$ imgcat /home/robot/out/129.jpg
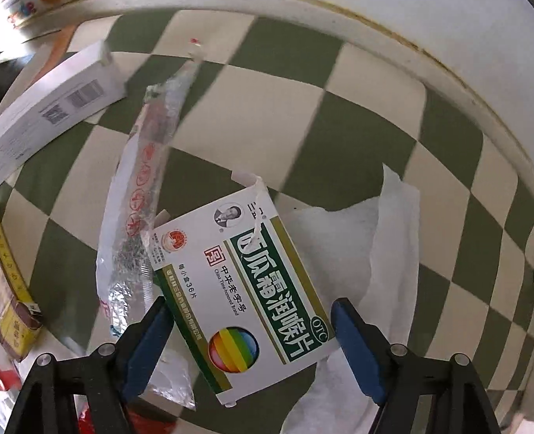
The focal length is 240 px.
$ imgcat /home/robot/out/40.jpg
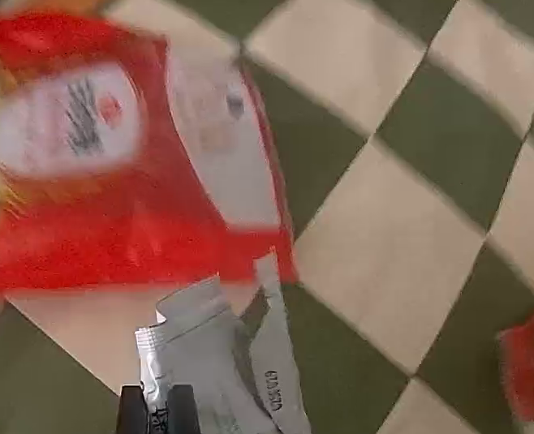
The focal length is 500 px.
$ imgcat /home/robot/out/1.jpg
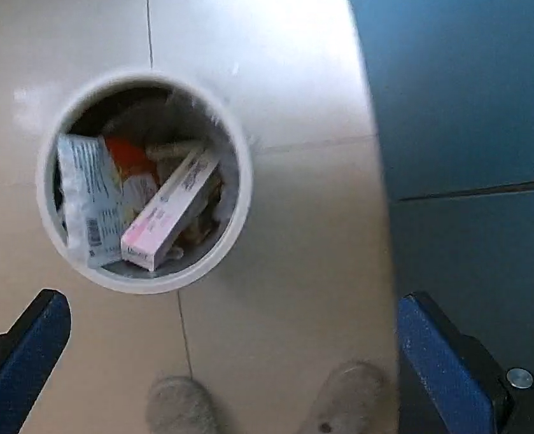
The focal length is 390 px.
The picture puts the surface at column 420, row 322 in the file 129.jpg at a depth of 128 millimetres.
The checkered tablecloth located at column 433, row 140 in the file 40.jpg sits 259 millimetres from the camera.
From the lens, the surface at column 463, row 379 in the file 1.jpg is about 80 millimetres away.
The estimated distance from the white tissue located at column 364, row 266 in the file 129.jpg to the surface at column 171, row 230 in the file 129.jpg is 101 millimetres.
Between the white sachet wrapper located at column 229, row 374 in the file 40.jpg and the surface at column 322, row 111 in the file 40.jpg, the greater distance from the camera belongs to the surface at column 322, row 111 in the file 40.jpg.
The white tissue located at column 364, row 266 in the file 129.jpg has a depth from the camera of 122 millimetres.
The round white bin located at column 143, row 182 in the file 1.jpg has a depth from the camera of 491 millimetres.
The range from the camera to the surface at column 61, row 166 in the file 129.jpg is 130 millimetres.
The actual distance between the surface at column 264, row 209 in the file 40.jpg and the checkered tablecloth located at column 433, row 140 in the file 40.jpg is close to 107 millimetres.
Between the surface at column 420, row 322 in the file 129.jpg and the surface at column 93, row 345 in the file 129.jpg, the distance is 218 millimetres.
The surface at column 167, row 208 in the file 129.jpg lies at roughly 124 millimetres from the camera.
